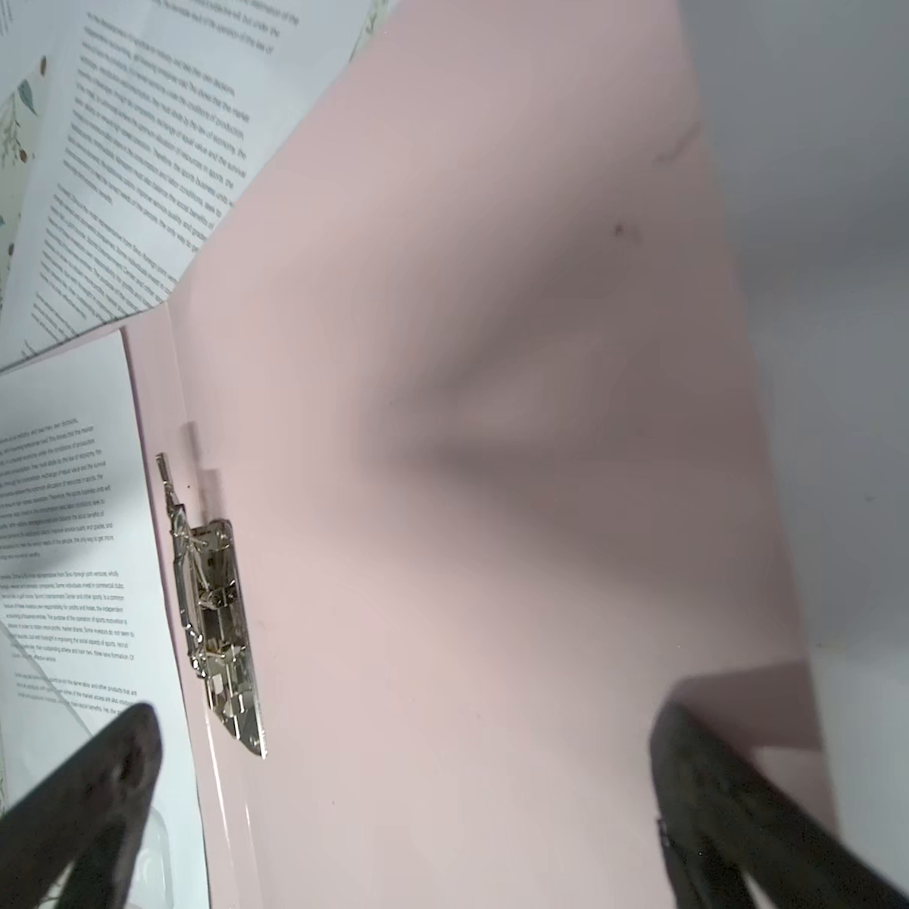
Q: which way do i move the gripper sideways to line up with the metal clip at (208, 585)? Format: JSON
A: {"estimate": "left"}
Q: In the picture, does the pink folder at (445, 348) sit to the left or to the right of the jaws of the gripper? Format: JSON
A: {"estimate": "right"}
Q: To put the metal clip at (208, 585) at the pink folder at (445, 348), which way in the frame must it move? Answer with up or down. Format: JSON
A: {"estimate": "up"}
